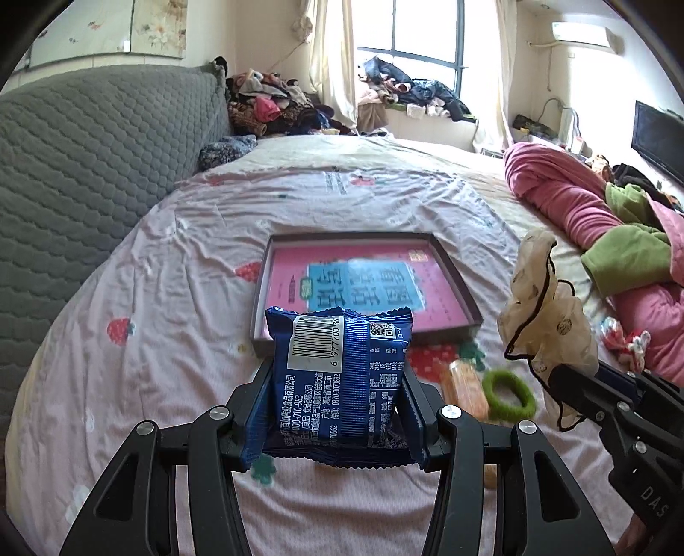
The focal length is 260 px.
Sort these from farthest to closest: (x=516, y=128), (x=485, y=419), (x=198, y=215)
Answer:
1. (x=516, y=128)
2. (x=198, y=215)
3. (x=485, y=419)

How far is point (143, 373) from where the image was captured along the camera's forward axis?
0.859 feet

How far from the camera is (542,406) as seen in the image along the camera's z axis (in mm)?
232

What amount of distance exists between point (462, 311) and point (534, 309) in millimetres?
290

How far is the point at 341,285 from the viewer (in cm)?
40.5

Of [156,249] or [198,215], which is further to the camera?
[198,215]

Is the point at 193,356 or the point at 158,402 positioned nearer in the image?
the point at 158,402

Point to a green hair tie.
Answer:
(508, 393)

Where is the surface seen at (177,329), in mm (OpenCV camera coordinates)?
(-228, 52, 325)

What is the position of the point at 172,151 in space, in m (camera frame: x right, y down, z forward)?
(-0.647, -0.557, 0.777)

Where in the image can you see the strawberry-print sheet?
(171, 299)

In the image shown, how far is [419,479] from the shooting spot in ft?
0.64

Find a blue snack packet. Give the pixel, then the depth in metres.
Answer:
[342,376], 0.099 metres

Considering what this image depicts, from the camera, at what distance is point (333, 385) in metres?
0.10

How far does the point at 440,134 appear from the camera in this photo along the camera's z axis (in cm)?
233.5

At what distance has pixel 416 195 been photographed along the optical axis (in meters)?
0.66

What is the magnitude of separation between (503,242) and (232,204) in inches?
26.13

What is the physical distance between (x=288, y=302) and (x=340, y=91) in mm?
2366

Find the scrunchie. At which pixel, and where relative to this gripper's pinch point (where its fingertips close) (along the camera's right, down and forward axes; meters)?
(543, 316), offset (0.089, -0.025, -0.042)

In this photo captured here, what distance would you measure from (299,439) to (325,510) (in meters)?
0.16

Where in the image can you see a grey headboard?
(85, 163)

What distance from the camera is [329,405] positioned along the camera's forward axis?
93 mm

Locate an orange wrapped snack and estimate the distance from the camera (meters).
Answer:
(464, 389), 0.245 meters
